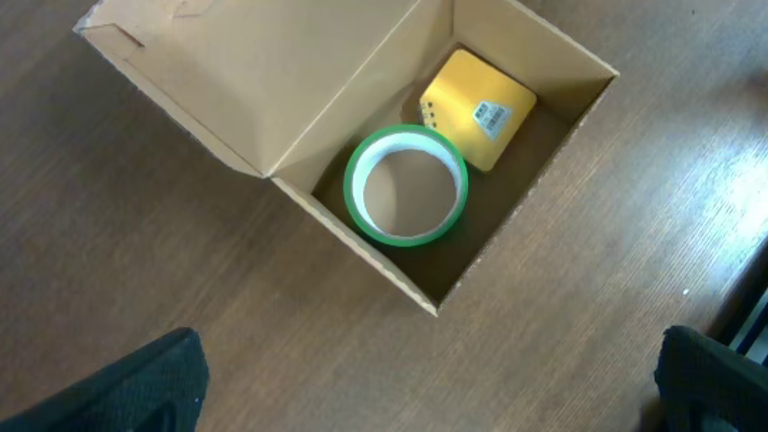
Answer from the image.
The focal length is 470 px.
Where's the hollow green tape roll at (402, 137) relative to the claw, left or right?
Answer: Left
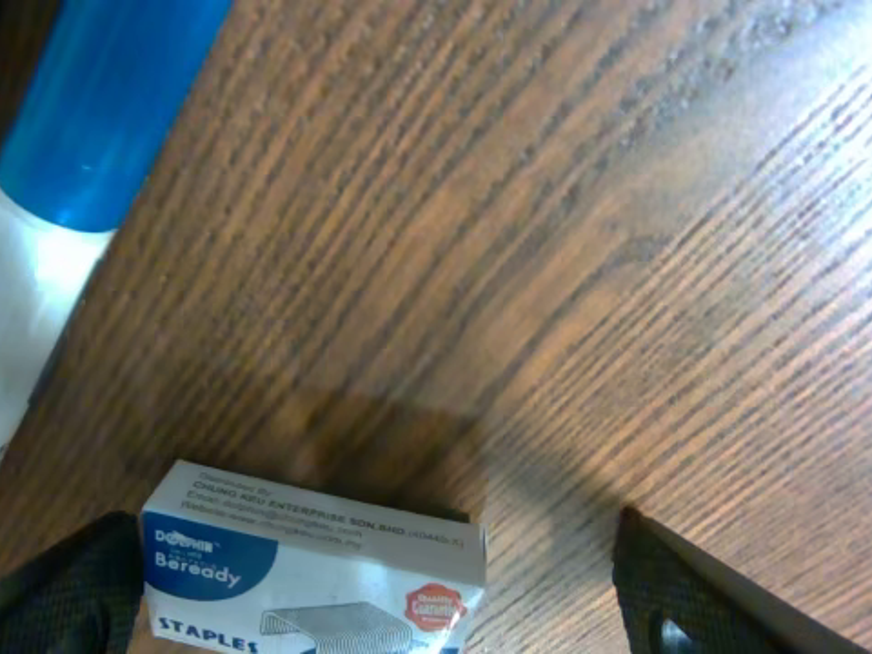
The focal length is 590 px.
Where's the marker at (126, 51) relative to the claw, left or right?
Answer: Left
